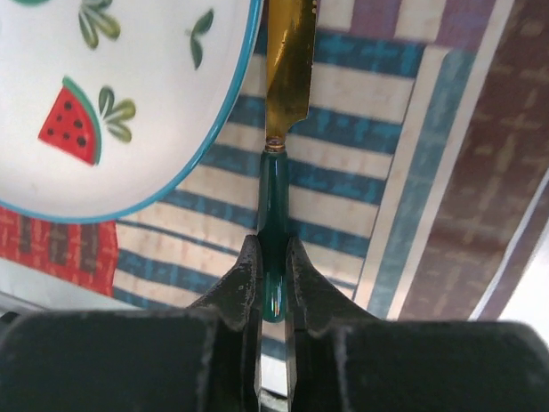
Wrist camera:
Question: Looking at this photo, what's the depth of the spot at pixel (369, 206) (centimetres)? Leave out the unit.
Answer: 13.3

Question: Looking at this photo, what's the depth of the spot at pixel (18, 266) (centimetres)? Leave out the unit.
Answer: 22.2

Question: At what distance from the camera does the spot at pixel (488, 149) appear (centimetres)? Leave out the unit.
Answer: 11.2

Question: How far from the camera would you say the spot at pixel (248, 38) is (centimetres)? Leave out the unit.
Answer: 10.1

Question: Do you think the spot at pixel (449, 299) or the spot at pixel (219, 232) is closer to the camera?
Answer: spot at pixel (449, 299)

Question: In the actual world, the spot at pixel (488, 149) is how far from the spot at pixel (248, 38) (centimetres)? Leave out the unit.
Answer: 8.5

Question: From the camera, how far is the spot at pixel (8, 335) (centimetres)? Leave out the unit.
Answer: 3.3

